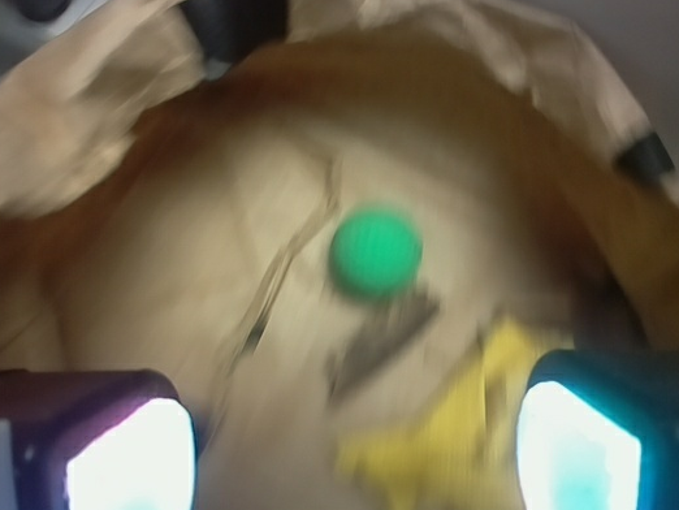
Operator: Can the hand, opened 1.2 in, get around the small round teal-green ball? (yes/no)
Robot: No
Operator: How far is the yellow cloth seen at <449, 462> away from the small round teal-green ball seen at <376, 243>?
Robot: Approximately 3.9 in.
